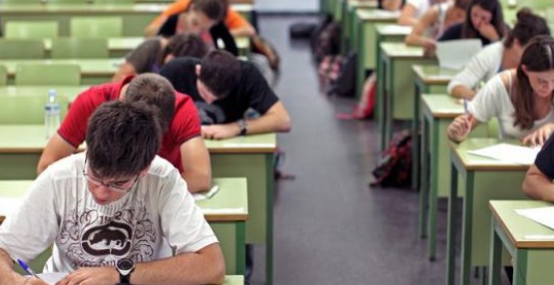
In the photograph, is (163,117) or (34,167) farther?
(34,167)

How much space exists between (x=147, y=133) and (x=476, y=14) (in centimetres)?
367

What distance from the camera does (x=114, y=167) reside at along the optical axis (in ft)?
9.56

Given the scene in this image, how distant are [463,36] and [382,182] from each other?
3.40 ft

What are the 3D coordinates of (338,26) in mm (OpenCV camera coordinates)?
(623, -1170, 11749)

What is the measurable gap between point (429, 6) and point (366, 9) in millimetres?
1803

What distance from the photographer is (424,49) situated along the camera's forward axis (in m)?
7.30

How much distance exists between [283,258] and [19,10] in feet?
17.4

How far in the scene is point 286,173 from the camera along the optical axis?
24.3ft

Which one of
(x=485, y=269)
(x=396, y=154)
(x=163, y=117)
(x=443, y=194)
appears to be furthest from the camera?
(x=396, y=154)

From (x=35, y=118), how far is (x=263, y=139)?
1151mm

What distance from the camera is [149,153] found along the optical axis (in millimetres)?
2958

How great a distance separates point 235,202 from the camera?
158 inches

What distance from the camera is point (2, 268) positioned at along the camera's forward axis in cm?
310

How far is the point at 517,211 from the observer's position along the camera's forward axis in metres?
3.85

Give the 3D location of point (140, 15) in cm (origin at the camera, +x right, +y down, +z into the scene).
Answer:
(-119, -110, 1013)

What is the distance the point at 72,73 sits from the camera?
6456 millimetres

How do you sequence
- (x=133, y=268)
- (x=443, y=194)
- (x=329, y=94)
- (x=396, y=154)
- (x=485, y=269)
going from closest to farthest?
(x=133, y=268) < (x=485, y=269) < (x=443, y=194) < (x=396, y=154) < (x=329, y=94)

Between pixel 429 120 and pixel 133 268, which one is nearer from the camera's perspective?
pixel 133 268

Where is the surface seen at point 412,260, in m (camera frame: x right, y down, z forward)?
(0.65, 0.57, 5.64)

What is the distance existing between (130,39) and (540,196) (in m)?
4.91

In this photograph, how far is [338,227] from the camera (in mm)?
6225

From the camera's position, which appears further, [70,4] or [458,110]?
[70,4]
